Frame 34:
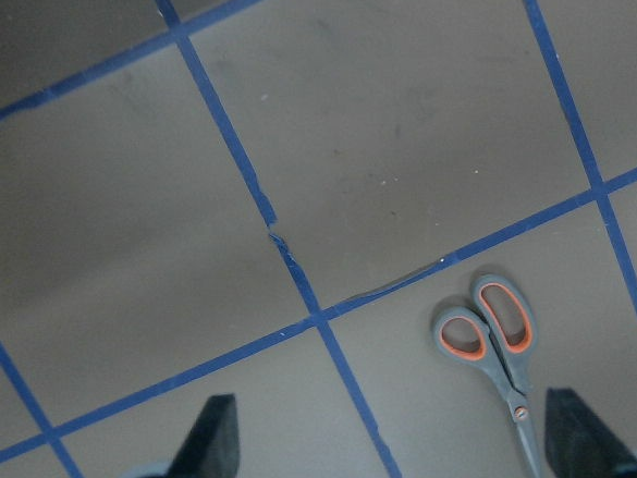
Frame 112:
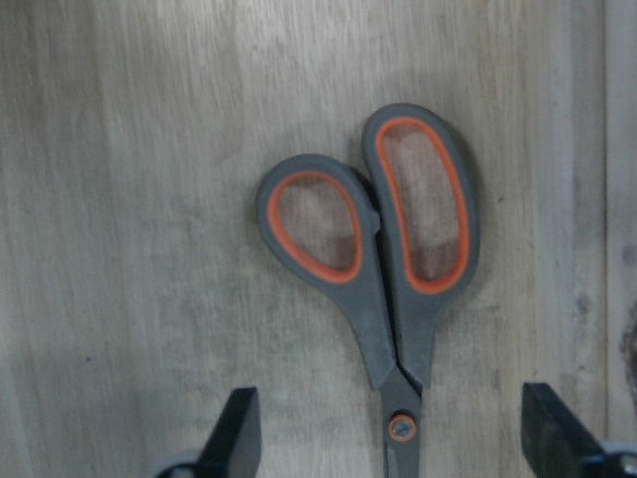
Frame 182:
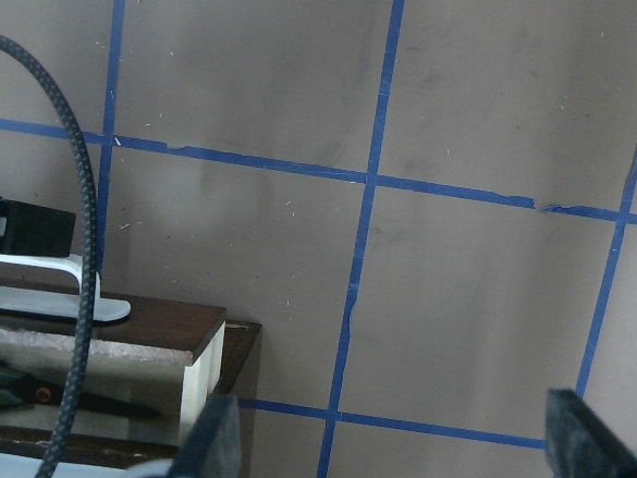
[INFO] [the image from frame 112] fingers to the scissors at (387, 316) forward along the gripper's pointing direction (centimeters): 2.8
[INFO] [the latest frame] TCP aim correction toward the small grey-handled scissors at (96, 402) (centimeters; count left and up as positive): (18.9, -8.7)
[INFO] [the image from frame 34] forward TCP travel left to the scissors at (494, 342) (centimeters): 24.0
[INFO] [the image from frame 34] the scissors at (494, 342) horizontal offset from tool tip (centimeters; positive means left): -10.1
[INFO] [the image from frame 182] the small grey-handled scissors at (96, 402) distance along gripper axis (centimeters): 17.7
